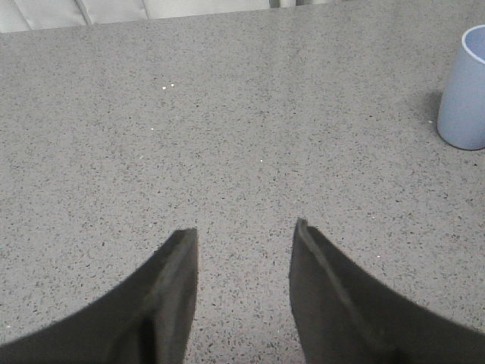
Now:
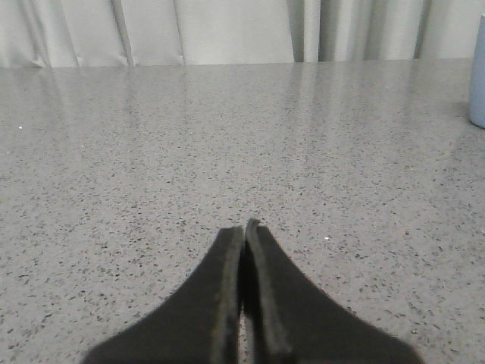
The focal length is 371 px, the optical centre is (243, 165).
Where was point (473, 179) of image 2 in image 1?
[423, 231]
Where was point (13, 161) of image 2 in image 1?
[5, 224]
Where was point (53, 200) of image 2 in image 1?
[56, 285]
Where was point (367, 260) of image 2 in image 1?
hidden
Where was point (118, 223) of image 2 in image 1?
hidden
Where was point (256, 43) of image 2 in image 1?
out of view
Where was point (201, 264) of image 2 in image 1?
on the gripper
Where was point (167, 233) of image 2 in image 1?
hidden
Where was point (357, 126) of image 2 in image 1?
[329, 143]
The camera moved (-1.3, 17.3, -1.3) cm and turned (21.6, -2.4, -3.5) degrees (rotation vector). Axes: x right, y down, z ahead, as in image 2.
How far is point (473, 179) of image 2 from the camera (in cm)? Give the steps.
In image 1: (423, 231)
Lens distortion: small
Corrected for the turn = (423, 231) rotated by (-21.6, 2.4, 3.5) degrees = (465, 412)
Shift in y = 412 − 179 = 233 px
Pixels from centre = 412 − 165 = 247 px
Depth = (focal length × move down − pixels from centre × move ahead) / shift = (371 × 17.3 − 247 × (-1.3)) / 233 = (6418.3 − (-321.1)) / 233 = 6739.4 / 233 = 28.9 cm
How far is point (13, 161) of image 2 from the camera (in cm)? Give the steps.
In image 1: (5, 224)
Lens distortion: small
Corrected for the turn = (5, 224) rotated by (-21.6, 2.4, 3.5) degrees = (-12, 363)
Shift in y = 363 − 161 = 202 px
Pixels from centre = 363 − 165 = 198 px
Depth = (focal length × move down − pixels from centre × move ahead) / shift = (371 × 17.3 − 198 × (-1.3)) / 202 = (6418.3 − (-257.4)) / 202 = 6675.7 / 202 = 33.0 cm
